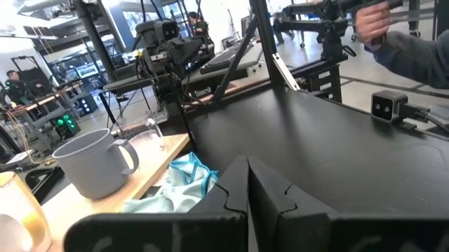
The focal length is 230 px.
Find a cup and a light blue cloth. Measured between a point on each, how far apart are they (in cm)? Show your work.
Cup: at (89, 157), depth ≈ 33.3 cm
Light blue cloth: at (191, 180), depth ≈ 36.4 cm
Gap in the image plane ≈ 15.2 cm
Depth gap = 36.4 - 33.3 = 3.1 cm
Distance = √(gap in the image plane² + depth gap²) = √(15.2² + 3.1²) = 15.5 cm
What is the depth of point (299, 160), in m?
0.375
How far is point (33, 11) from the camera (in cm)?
409.9
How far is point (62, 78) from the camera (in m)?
4.753
